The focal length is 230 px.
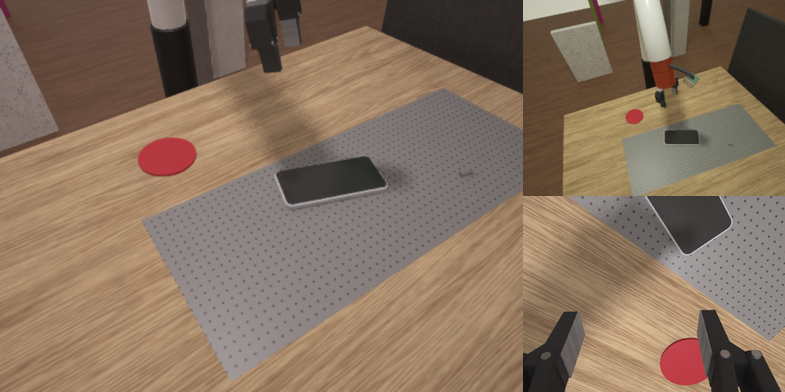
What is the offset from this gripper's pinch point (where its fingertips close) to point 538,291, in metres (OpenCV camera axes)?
(-0.140, -0.022, 0.145)

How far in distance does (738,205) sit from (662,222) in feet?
0.304

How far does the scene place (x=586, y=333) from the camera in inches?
12.61

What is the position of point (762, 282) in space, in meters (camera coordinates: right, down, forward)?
(0.146, -0.016, 0.306)

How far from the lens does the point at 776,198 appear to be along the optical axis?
0.872 ft

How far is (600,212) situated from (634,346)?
0.619ft

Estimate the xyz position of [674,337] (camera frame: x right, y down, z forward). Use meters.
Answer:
(0.030, 0.064, 0.332)

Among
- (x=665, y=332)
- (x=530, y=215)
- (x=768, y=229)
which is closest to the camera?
(x=530, y=215)

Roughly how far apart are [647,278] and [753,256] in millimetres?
140

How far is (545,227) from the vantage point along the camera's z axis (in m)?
0.263

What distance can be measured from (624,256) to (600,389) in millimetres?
221

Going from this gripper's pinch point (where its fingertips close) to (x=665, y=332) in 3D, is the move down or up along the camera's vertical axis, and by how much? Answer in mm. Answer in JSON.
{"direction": "down", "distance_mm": 37}

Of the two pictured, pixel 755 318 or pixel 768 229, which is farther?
pixel 755 318

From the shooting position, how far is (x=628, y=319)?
31.6 centimetres

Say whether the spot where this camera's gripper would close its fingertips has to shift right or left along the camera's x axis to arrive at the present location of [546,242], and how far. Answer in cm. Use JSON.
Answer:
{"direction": "left", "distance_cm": 11.8}

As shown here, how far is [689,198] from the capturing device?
25.2 cm

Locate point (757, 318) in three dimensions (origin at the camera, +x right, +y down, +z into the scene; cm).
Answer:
(14.8, 3.5, 32.7)

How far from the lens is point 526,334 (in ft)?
1.034

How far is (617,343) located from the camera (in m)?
0.330

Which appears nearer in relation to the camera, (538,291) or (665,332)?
(538,291)

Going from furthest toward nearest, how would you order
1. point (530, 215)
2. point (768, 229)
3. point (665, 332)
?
point (665, 332) → point (768, 229) → point (530, 215)

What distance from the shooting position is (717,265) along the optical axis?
11.54 inches

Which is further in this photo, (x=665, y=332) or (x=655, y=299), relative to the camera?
(x=665, y=332)

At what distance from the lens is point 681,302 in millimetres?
311

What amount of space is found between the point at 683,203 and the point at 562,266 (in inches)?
6.45

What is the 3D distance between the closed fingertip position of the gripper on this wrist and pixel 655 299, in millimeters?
161

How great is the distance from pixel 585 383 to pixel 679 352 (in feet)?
0.506
